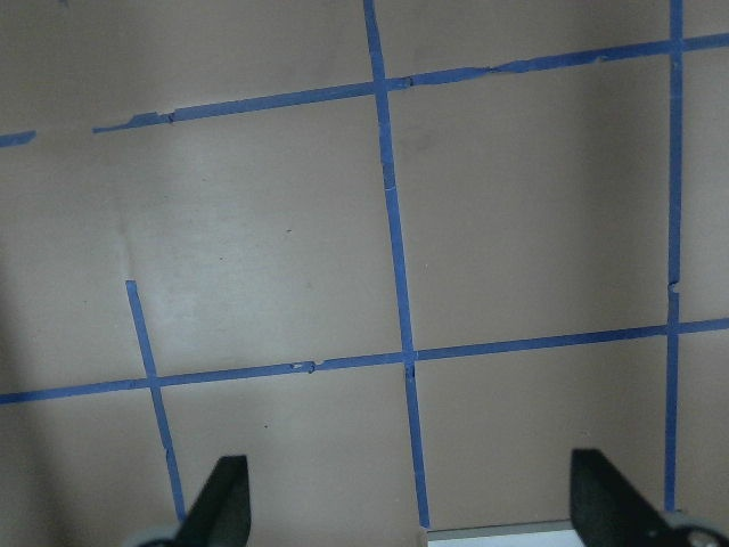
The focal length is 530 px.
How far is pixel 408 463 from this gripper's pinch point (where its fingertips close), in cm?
38.5

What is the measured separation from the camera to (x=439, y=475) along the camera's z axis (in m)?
0.524

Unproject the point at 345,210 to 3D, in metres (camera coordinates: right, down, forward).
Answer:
(-0.019, -0.056, 0.465)

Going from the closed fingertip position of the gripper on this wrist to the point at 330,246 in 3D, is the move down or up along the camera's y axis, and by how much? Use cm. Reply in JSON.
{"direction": "up", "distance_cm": 8.2}

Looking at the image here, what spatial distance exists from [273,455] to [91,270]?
247 mm

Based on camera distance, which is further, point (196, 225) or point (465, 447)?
point (465, 447)

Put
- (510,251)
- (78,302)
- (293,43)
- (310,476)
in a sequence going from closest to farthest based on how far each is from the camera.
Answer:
(293,43)
(510,251)
(78,302)
(310,476)

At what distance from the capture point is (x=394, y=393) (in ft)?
1.656

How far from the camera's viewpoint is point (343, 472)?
1.732 feet

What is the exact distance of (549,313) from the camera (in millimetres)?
479

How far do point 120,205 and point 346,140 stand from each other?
21.1cm

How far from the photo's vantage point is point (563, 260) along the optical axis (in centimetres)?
46.7

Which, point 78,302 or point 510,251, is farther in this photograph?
point 78,302

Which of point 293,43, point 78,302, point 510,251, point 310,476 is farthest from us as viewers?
point 310,476

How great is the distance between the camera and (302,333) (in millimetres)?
494

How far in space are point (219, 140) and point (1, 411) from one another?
1.167 ft

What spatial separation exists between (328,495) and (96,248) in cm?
32.7

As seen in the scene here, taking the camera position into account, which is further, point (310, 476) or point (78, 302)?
point (310, 476)

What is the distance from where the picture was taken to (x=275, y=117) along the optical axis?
44.9 cm

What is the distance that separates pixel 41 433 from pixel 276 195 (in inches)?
13.61

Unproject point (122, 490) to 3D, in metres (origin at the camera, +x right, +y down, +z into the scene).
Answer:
(-0.252, 0.224, 0.544)

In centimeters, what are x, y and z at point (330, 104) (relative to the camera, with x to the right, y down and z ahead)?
(-3.0, -14.2, 44.5)

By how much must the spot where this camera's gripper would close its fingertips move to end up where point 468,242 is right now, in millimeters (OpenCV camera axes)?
(78, -85, 307)

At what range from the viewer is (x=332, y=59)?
1.432 ft

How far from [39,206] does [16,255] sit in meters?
0.054

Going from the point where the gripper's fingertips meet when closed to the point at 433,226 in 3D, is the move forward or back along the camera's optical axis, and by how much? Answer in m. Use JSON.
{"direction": "forward", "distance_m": 0.305}

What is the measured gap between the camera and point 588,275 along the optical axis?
469 mm
